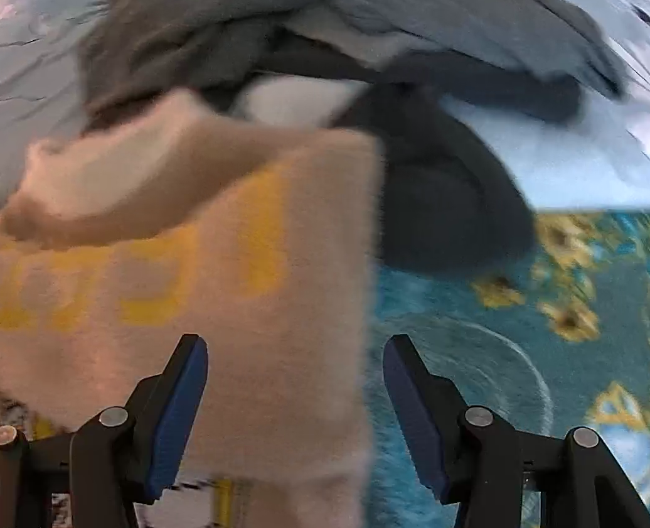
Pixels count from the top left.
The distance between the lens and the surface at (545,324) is 21cm.
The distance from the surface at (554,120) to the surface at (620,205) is 9cm.
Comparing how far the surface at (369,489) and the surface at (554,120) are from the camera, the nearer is the surface at (369,489).
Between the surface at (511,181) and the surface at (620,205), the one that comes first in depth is the surface at (511,181).
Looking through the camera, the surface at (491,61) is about 20cm away.
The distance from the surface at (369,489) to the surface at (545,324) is 15cm.
